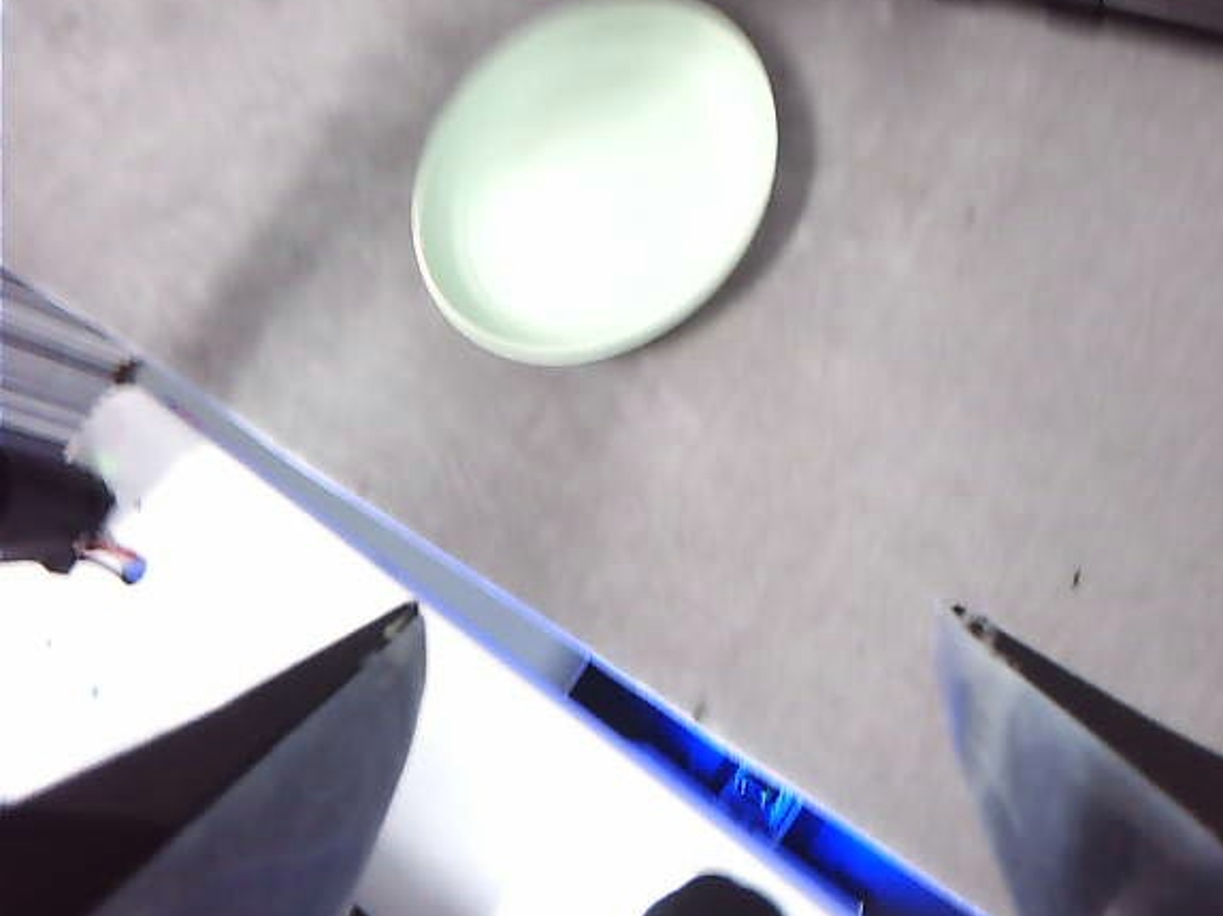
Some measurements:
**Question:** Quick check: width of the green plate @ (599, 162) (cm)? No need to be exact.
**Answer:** 20 centimeters.

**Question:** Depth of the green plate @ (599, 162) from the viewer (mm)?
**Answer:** 504 millimeters.

